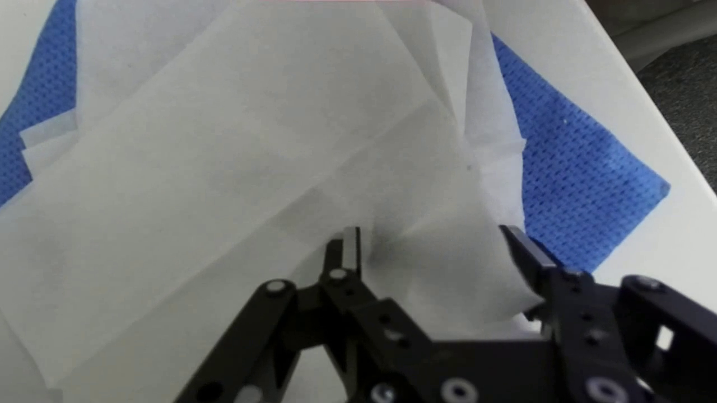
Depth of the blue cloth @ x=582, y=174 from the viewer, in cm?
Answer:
Close to 15.8 centimeters.
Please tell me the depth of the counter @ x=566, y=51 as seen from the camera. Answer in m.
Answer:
I'd estimate 0.158 meters.
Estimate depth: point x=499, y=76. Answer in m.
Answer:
About 0.151 meters.
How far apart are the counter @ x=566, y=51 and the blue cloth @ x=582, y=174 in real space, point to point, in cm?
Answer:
That's roughly 5.1 centimeters.
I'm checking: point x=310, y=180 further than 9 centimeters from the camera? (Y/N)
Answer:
Y
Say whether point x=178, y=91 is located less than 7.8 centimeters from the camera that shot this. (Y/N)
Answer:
N
